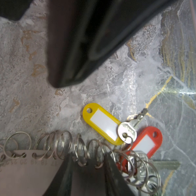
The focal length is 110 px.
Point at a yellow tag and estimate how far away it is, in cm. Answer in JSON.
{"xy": [102, 122], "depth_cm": 11.2}
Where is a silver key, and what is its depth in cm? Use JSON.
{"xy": [127, 132], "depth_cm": 11.0}
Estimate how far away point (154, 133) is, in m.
0.112
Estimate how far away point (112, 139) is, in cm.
10.9
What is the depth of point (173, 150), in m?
0.111
